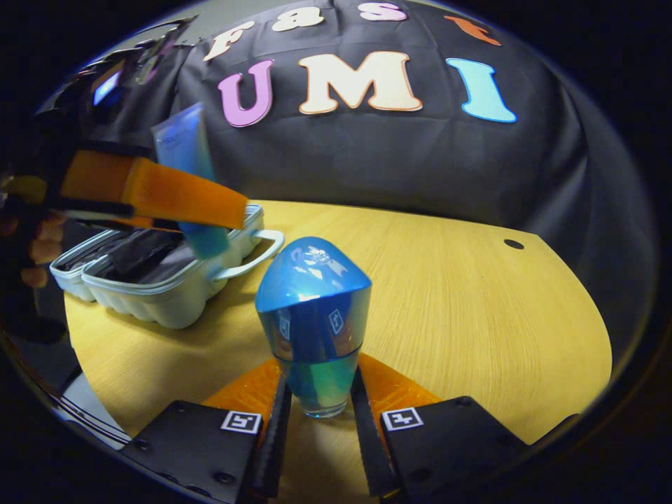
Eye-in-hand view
In this image, the depth of the spot at (409,344) is roughly 7.7in.
The spot at (477,155) and the spot at (256,226) are 23.7in apart.
Comparing the blue bottle seen at (314,316) and the wooden table seen at (466,307), the smaller distance from the camera belongs to the blue bottle.
The distance from the camera to the spot at (477,155) is 18.9in.
Seen from the camera, the spot at (376,161) lies at a depth of 23.4in.
The estimated depth of the spot at (357,129) from the camera is 22.1in.
